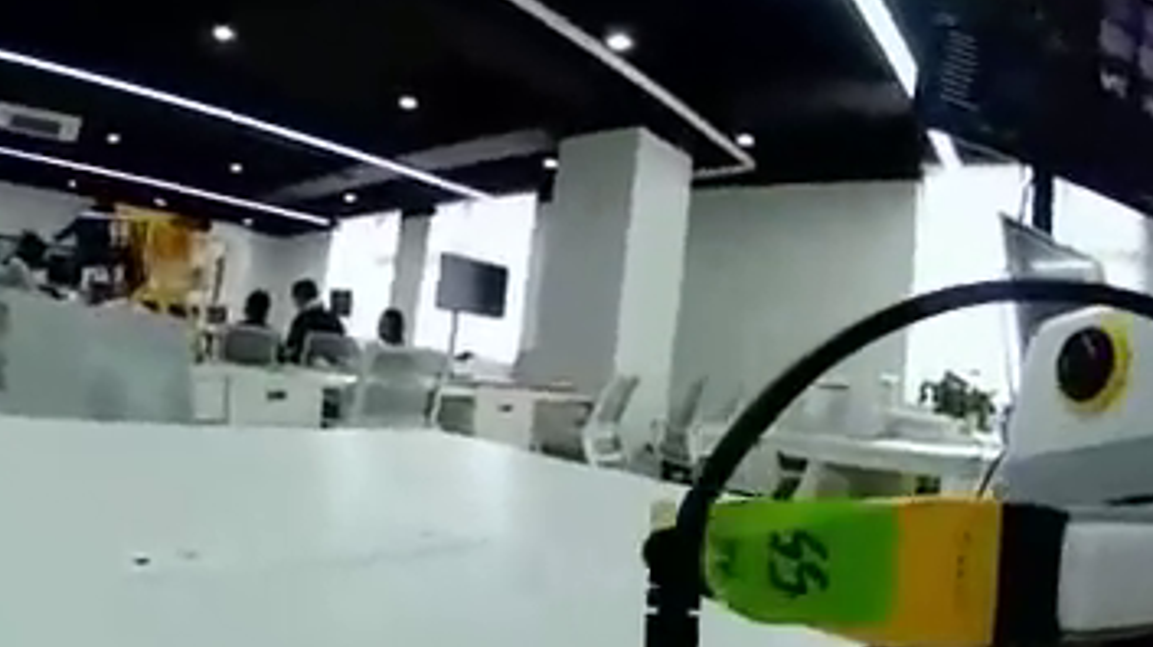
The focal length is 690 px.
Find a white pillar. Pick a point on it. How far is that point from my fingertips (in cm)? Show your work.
Where the fingertips would meet: pixel (637, 621), depth ≈ 12.4 cm
White pillar: pixel (609, 285), depth ≈ 459.4 cm
Forward = object depth - fingertip depth = 459.4 - 12.4 = 447.0 cm
Right of the fingertips ≈ -27.6 cm
Down from the fingertips ≈ -51.0 cm
Straight-line distance = √(forward² + right² + down²) = √(447.0² + (-27.6)² + (-51.0)²) = 450.7 cm
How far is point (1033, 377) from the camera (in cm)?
20.0
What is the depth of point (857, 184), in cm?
530.3
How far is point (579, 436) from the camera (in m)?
3.659
